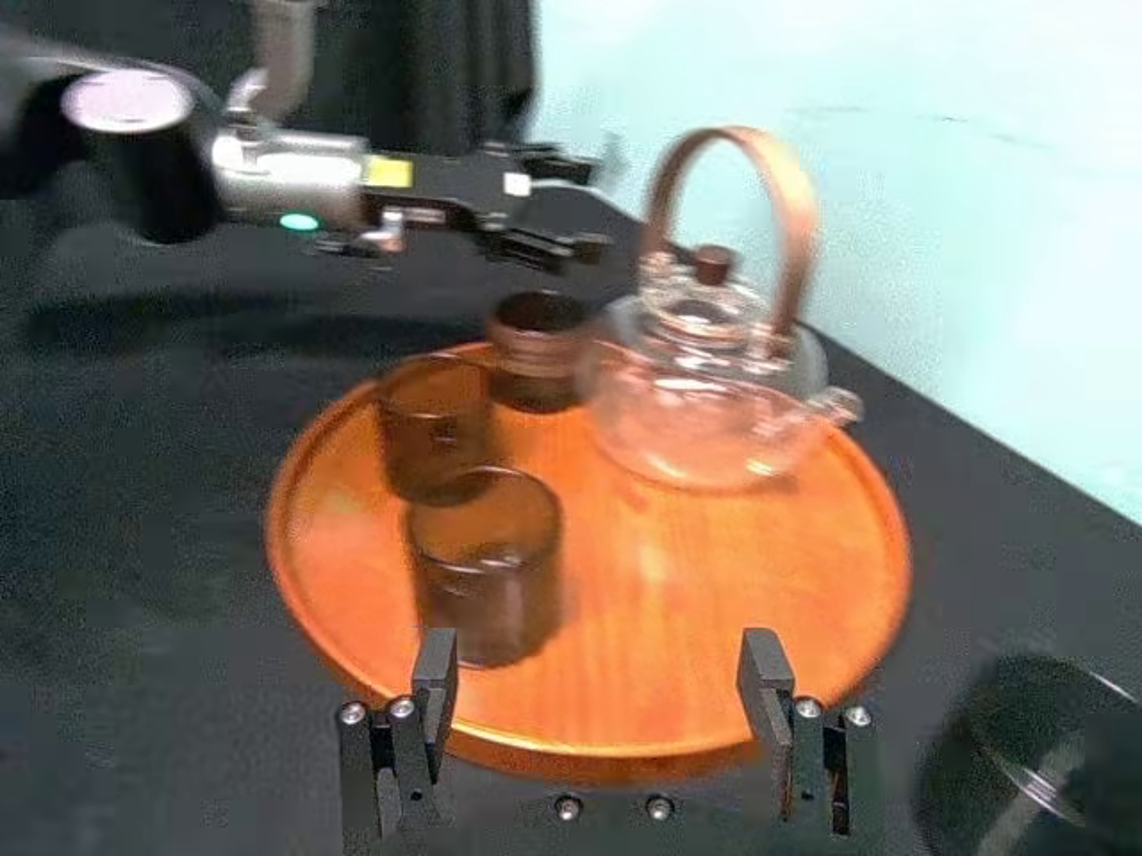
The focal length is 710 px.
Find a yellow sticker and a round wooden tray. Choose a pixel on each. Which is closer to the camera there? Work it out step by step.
Yellow sticker: at (382, 170), depth ≈ 41.9 cm
Round wooden tray: at (628, 694), depth ≈ 28.4 cm
Compare the depths: 28.4 < 41.9
Closer: round wooden tray
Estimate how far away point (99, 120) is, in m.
0.359
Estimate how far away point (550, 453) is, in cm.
42.2
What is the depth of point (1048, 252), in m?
0.423
